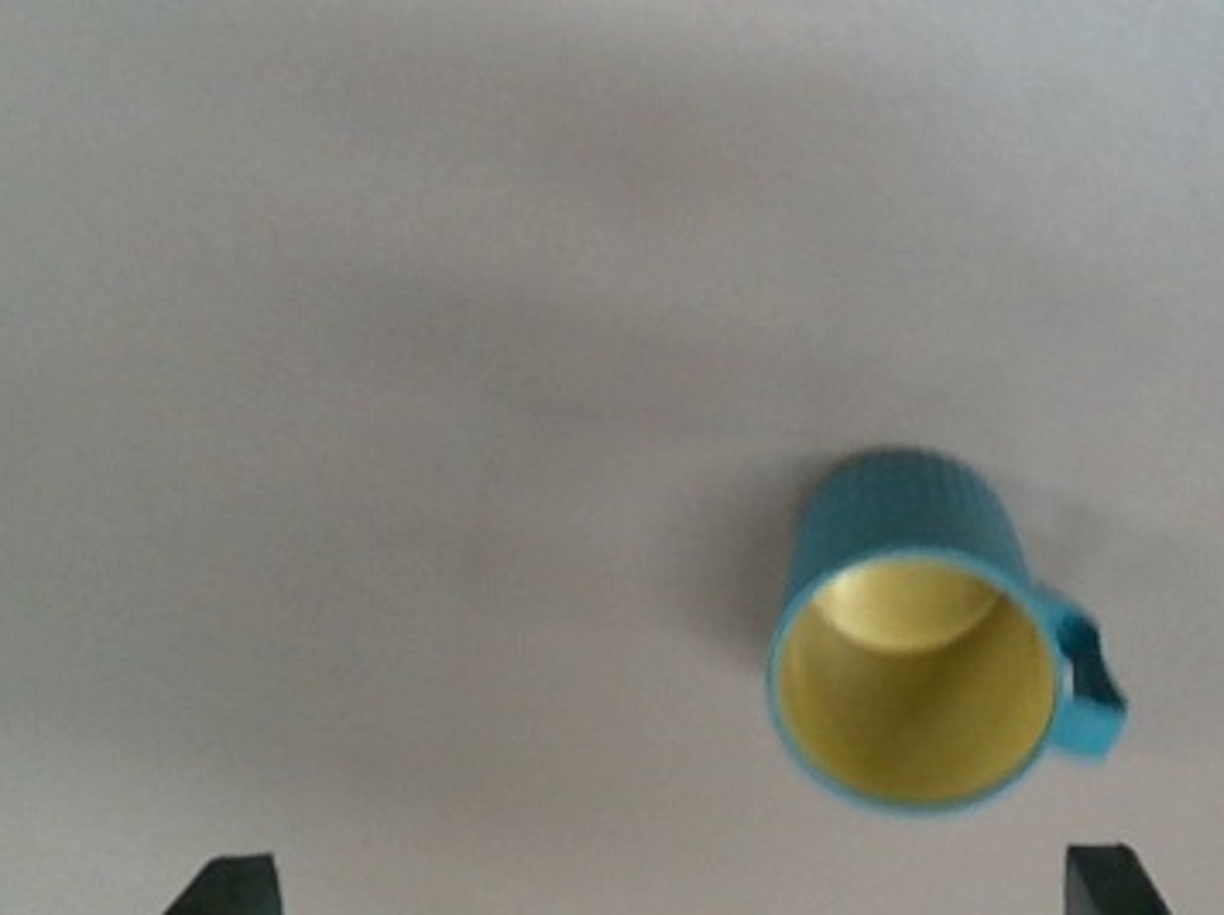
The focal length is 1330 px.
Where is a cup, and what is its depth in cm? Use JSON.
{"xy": [924, 676], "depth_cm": 43.7}
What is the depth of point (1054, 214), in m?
0.416
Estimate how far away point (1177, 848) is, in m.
0.474
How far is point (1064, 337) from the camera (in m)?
0.427
